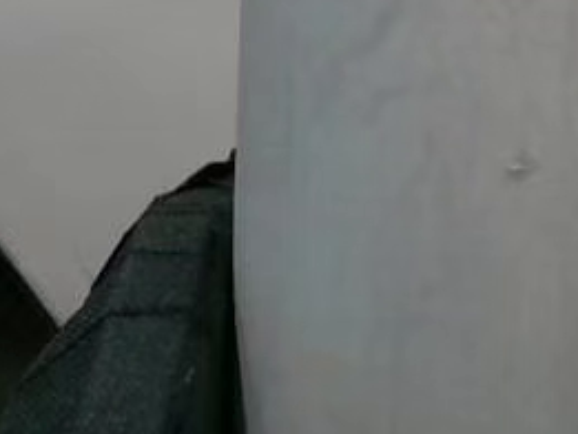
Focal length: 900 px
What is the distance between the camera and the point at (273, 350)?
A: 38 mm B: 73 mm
B
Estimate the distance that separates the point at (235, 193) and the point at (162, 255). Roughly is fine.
8 mm
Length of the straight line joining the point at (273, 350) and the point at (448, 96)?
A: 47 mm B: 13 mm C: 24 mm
C
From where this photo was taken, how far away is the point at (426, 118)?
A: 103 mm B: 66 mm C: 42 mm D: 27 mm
B
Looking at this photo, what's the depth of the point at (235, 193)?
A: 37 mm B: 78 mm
B
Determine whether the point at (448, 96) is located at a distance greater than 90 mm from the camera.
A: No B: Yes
A
